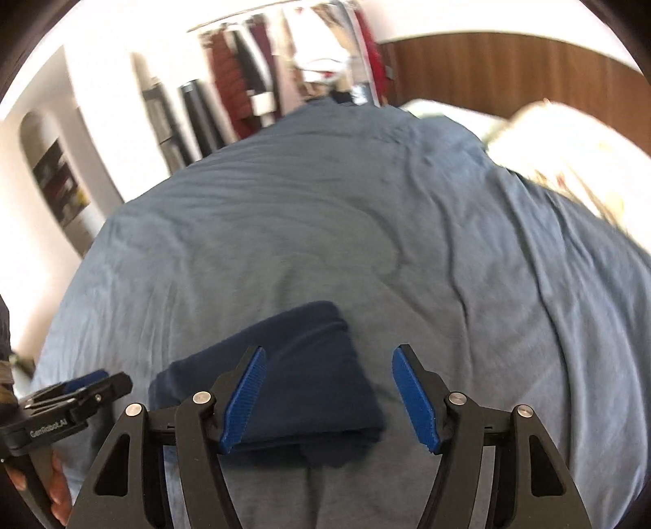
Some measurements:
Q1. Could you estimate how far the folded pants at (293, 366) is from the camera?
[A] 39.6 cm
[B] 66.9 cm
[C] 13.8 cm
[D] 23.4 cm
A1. [D] 23.4 cm

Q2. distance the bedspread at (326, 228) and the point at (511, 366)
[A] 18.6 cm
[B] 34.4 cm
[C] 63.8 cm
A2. [B] 34.4 cm

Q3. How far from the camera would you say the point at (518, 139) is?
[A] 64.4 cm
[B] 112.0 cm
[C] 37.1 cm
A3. [C] 37.1 cm

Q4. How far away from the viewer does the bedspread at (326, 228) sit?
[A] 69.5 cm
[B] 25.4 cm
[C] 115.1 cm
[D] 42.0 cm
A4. [D] 42.0 cm

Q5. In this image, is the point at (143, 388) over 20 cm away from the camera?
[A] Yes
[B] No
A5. [A] Yes

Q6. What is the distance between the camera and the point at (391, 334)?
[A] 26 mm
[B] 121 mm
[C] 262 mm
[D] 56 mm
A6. [C] 262 mm

